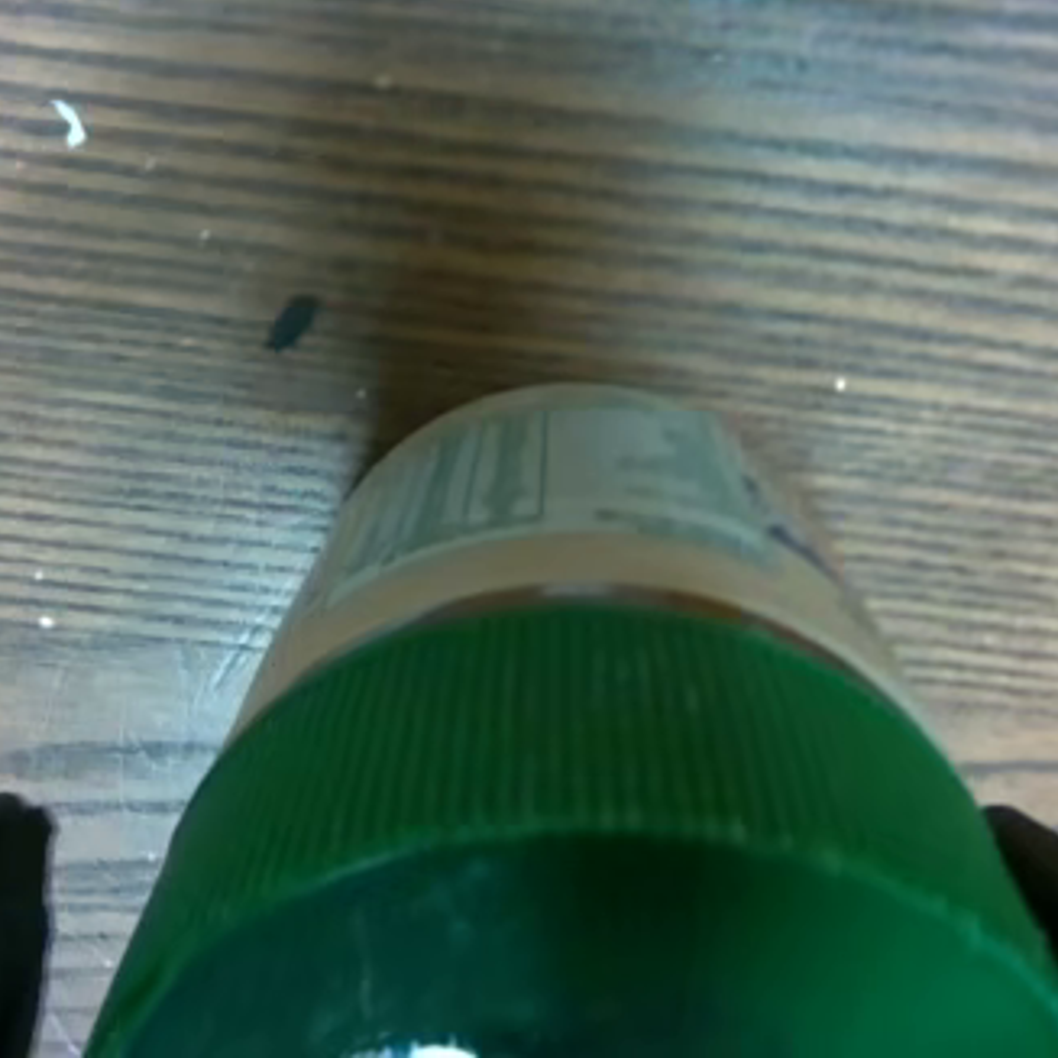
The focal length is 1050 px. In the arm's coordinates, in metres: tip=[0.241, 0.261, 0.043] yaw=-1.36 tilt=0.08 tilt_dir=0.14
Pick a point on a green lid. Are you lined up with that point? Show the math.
Green lid: at (580, 833)
Where the gripper would land: (524, 598)
Error right in the picture ≈ 0.003 m
Error up in the picture ≈ 0.027 m, ignoring height (the point only appears below the landing spot because of the viewpoint)
Picture right, in the arm's axes = (cos(yaw), sin(yaw)) = (cos(-1.36), sin(-1.36)) = (0.209, -0.978)
Picture up, in the arm's axes = (-sin(yaw), cos(yaw)) = (0.978, 0.209)
Move = error right · picture right + error up · picture up = 0.003 · (0.209, -0.978) + 0.027 · (0.978, 0.209) = (0.027, 0.003) m
Goal = tip + move = (0.241, 0.261) + (0.027, 0.003) = (0.268, 0.264) m
Distance to move = √(0.027² + 0.003²) = 0.027 m
Lined up (within 0.02 m)? 0.027 ≥ 0.02, so no
